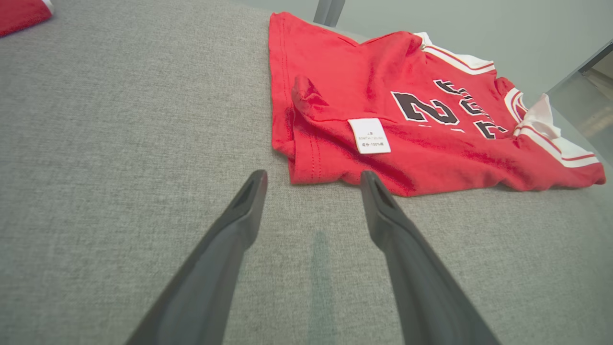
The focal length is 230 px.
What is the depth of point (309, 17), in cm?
61.1
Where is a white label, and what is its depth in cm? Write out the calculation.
Location: (371, 139)
Edge pixels: (363, 118), (375, 153)
Apparent size = sqrt((375 - 363)^2 + (153 - 118)^2) = 37 px
Actual size: about 2.8 cm
Depth = focal length * actual size / apparent size = 230 * 2.8 / 37 = 17.4 cm
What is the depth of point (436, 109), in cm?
26.1
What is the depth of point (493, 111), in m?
0.31
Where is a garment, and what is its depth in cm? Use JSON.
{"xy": [469, 139], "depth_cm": 20.6}
